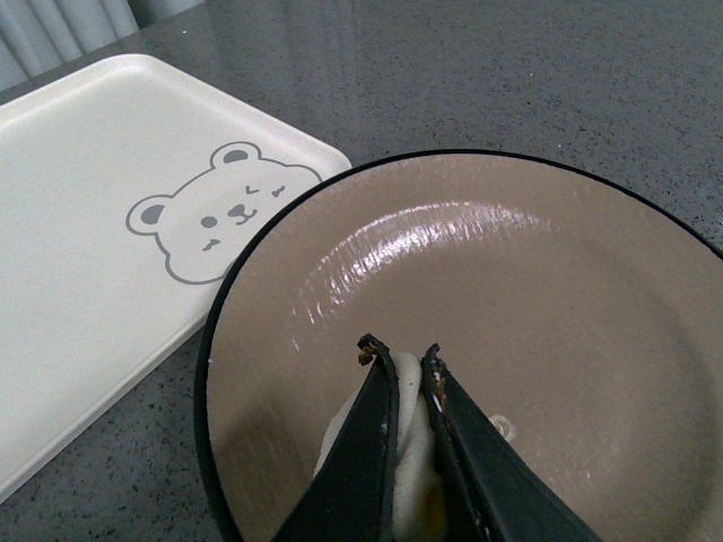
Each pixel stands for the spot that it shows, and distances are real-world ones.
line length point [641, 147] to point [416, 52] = 19.9 centimetres.
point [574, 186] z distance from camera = 21.2 centimetres.
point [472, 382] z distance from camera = 18.2 centimetres.
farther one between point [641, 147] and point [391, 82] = Point [391, 82].
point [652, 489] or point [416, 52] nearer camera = Point [652, 489].
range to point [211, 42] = 43.0 centimetres.
